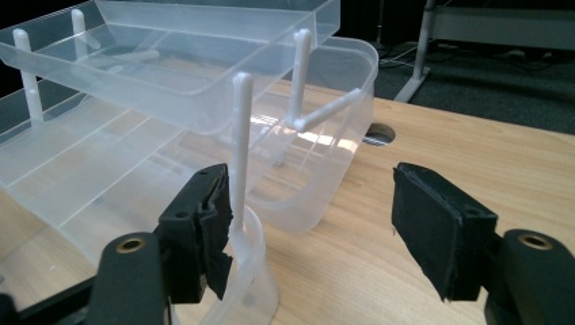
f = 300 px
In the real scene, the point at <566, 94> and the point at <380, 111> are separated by 1.53 metres, point to point.
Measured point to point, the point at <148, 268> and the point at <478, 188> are 0.35 metres apart.
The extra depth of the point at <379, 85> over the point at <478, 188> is 1.34 metres.
